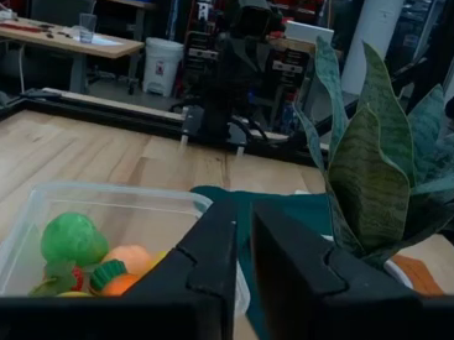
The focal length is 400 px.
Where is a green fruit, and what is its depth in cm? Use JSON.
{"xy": [74, 244], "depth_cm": 33.7}
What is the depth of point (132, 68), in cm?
476.8
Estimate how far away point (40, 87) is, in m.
2.711
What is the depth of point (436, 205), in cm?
25.7
